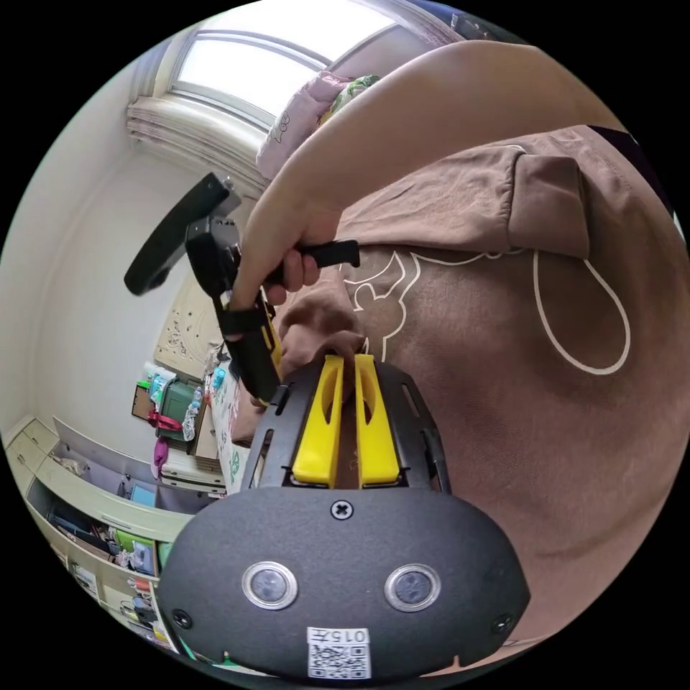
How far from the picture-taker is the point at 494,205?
5.68 inches

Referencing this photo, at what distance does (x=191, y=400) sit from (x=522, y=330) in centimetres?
237.5

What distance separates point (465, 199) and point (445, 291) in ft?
0.460

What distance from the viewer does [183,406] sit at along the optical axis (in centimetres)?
159.2

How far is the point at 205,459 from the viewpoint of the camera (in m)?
1.760

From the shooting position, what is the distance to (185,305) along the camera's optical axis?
71.32 inches

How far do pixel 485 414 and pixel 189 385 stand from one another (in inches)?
102.25

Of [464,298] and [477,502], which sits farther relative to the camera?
[464,298]

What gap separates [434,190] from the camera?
225 mm

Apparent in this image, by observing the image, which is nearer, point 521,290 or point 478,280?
point 521,290

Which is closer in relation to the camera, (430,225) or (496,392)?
(496,392)

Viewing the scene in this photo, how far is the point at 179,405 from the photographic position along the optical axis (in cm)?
156.3

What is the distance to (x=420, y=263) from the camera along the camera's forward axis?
0.206 metres

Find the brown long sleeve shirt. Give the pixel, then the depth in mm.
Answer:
[503, 346], 118 mm

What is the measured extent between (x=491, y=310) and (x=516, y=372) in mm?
53

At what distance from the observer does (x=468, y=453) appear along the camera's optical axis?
0.111 meters

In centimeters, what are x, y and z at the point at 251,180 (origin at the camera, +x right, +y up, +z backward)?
(-106.3, 190.4, -161.3)

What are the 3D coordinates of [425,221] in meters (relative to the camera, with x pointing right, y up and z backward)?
(0.102, 0.169, -0.219)
